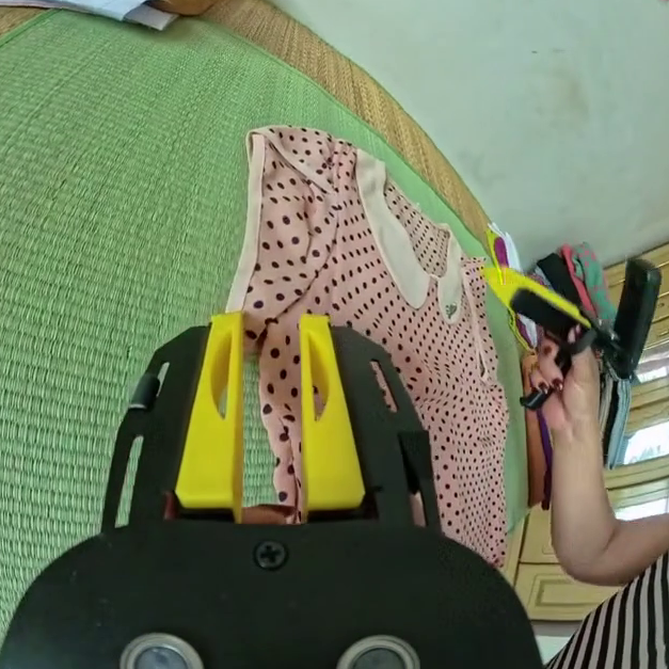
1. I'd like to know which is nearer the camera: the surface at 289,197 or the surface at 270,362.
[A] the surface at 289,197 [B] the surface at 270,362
[B] the surface at 270,362
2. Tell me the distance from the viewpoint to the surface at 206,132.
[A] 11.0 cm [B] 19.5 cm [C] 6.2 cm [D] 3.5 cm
[B] 19.5 cm
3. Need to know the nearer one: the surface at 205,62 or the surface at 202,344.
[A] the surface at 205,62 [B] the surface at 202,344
[B] the surface at 202,344
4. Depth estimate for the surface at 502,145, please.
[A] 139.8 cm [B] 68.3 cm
[B] 68.3 cm
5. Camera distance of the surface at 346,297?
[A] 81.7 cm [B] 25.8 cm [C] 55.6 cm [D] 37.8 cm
[B] 25.8 cm
